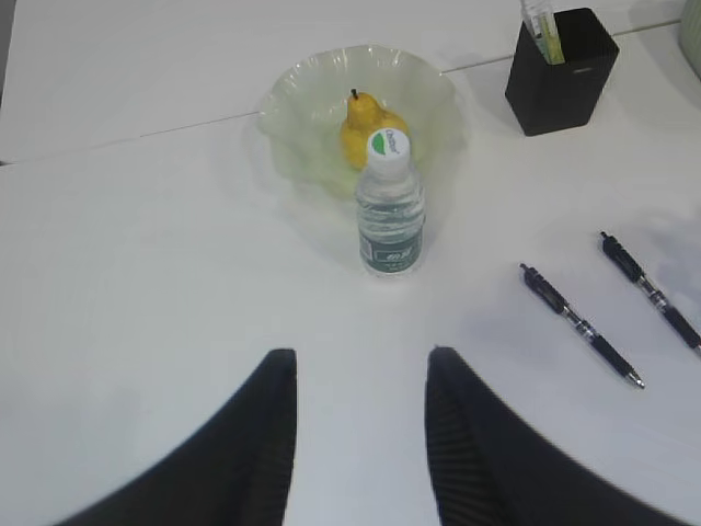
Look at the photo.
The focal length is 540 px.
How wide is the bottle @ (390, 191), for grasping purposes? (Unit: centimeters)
5.4
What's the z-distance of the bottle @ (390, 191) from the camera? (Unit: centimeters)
41.0
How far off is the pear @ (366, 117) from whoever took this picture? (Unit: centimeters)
54.0
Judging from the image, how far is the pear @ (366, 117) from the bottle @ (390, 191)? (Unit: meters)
0.157
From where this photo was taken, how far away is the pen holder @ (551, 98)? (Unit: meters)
0.562
